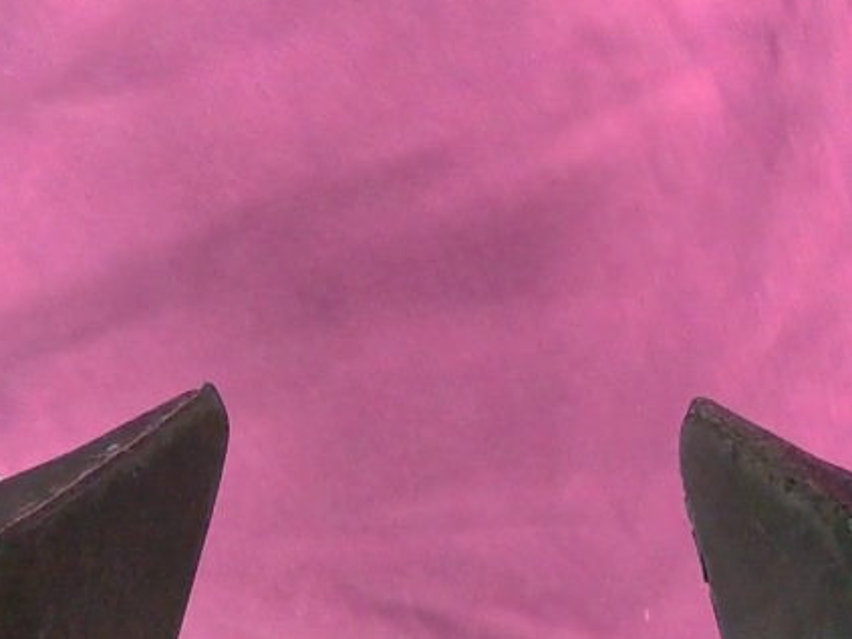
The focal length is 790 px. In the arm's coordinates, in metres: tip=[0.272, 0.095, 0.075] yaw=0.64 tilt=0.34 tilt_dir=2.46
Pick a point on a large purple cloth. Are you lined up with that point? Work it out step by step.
Large purple cloth: at (474, 146)
Going straight down, the gripper lands at: (472, 266)
Gap right in the image ≈ 0.000 m
Gap up in the image ≈ 0.031 m
Image right, in the arm's axes = (cos(yaw), sin(yaw)) = (cos(0.64), sin(0.64)) = (0.802, 0.597)
Image up, in the arm's axes = (-sin(yaw), cos(yaw)) = (-0.597, 0.802)
Move = gap right × image right + gap up × image up = 0.000 × (0.802, 0.597) + 0.031 × (-0.597, 0.802) = (-0.019, 0.025) m
Target = tip + move = (0.272, 0.095) + (-0.019, 0.025) = (0.253, 0.120) m
Distance to move = √((-0.019)² + 0.025²) = 0.031 m
Lined up (within 0.02 m)? 0.031 ≥ 0.02, so no
